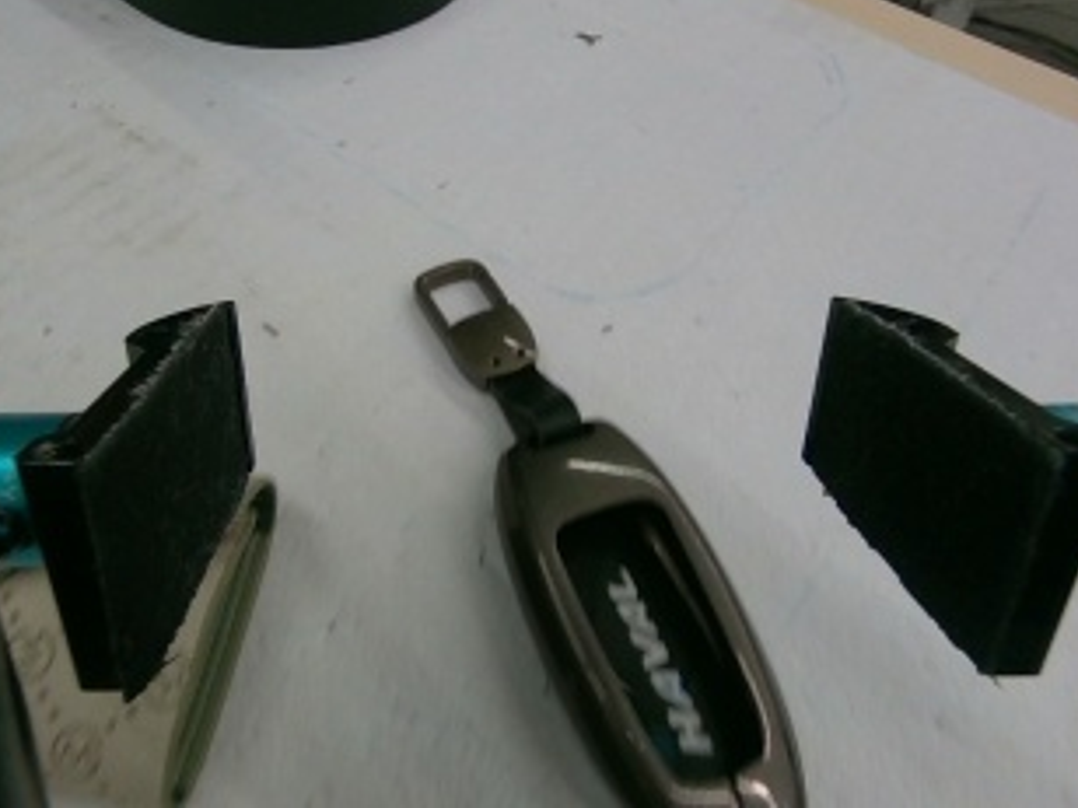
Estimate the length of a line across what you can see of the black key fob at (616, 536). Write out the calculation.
True size: about 3.7 cm
Edges: (518, 583), (680, 507)
Size in the image = sqrt((680 - 518)^2 + (583 - 507)^2) = 179 px
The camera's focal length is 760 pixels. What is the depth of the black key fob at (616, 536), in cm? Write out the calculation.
Distance from the camera = focal length * true size / size in the image = 760 * 3.7 / 179 = 15.7 cm
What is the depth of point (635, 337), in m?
0.205
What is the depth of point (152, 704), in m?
0.126
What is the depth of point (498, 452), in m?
0.183
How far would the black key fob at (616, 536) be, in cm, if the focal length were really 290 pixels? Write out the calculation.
Distance from the camera = focal length * true size / size in the image = 290 * 3.7 / 179 = 6.0 cm
